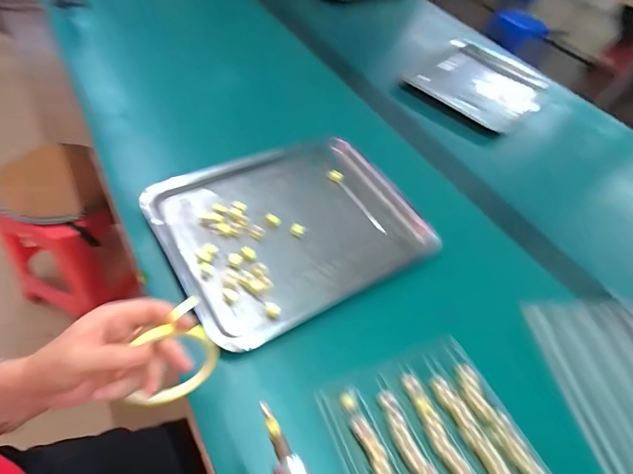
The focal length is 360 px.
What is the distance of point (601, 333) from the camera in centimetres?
56.5

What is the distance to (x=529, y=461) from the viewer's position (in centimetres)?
41.2

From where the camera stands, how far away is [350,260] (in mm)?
545

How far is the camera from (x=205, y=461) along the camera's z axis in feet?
1.19

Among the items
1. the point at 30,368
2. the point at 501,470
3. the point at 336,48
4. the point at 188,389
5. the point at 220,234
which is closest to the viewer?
the point at 30,368

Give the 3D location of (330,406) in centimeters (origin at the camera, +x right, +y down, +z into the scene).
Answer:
(1.4, 19.4, 41.6)

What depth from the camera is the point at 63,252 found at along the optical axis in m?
0.97

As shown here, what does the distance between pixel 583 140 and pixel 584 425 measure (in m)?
0.80

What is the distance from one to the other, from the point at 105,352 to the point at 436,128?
916 mm

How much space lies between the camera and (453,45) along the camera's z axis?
3.360 ft

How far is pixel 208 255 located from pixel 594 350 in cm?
56.2

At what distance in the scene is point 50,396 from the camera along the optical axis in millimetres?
280

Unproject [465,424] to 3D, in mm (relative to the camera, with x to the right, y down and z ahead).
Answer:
(164, 209, 420)

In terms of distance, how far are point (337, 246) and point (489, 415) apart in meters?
0.28

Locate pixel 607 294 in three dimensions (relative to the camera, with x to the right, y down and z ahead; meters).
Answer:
(0.429, 0.086, 0.582)

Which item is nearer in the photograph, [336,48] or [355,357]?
[355,357]

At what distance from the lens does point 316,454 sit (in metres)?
0.40

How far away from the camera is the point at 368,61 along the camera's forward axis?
1.31 m

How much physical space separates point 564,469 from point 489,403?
0.22m

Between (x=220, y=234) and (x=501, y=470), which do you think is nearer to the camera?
(x=501, y=470)

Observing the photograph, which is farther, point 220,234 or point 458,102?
point 458,102

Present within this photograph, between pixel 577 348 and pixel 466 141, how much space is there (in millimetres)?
561

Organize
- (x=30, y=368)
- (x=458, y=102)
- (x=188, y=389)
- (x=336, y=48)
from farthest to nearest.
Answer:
(x=336, y=48) > (x=458, y=102) > (x=188, y=389) > (x=30, y=368)
